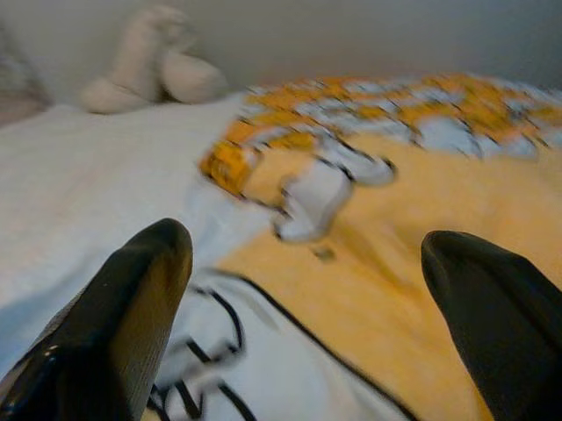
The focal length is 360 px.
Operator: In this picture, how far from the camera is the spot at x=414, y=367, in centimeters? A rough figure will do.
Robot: approximately 23 cm
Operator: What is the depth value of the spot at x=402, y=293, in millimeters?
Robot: approximately 281 mm
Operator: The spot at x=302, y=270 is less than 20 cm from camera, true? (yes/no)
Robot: no
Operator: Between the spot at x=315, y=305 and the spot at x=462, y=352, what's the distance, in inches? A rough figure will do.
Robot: approximately 8 in
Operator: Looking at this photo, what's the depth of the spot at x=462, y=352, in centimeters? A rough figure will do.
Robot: approximately 9 cm
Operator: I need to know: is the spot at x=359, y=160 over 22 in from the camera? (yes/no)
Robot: no
